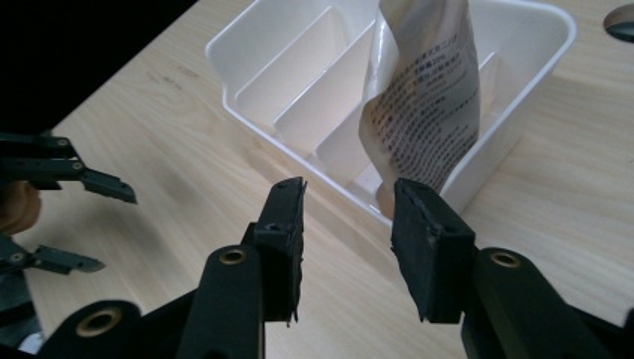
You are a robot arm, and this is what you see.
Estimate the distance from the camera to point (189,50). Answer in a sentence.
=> It's about 46.6 centimetres away.
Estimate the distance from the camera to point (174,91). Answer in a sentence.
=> It's about 42.5 centimetres away.
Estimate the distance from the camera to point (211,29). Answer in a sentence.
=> It's about 47.4 centimetres away.
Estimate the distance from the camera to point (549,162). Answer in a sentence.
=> It's about 22.6 centimetres away.
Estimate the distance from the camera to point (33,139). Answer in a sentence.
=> It's about 24.0 centimetres away.
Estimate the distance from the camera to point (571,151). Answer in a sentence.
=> It's about 22.5 centimetres away.
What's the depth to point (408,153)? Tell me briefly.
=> About 15.1 centimetres.
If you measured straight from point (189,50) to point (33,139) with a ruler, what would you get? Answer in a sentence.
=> My estimate is 27.7 centimetres.
